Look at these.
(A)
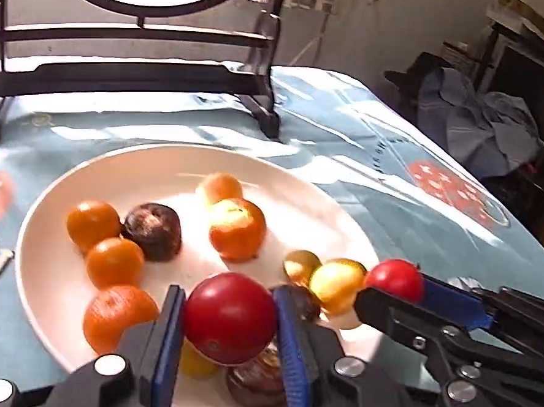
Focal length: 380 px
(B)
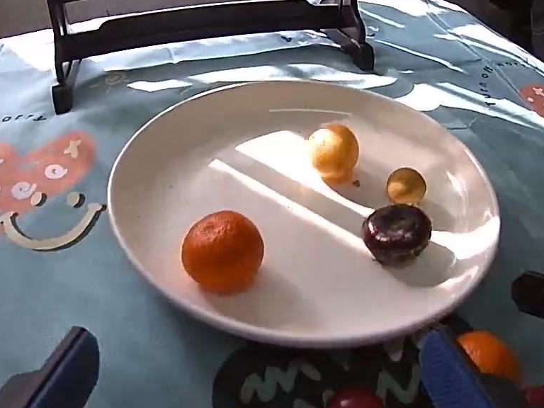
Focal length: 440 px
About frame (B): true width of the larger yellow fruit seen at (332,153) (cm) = 3.5
